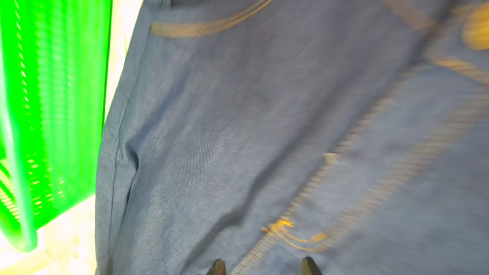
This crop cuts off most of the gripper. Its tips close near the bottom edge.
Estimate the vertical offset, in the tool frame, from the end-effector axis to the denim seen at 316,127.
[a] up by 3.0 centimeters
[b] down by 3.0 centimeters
[a] up by 3.0 centimeters
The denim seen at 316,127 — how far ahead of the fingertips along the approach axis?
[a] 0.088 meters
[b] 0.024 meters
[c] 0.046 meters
[a] 0.088 meters
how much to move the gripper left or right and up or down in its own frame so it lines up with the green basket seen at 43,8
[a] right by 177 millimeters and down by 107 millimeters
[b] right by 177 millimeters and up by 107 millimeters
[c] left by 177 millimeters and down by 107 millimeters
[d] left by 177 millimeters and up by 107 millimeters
[d] left by 177 millimeters and up by 107 millimeters
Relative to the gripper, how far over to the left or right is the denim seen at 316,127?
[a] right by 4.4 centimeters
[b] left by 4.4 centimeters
[a] right by 4.4 centimeters
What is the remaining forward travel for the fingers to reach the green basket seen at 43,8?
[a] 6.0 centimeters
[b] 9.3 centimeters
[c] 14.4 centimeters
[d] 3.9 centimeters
[c] 14.4 centimeters
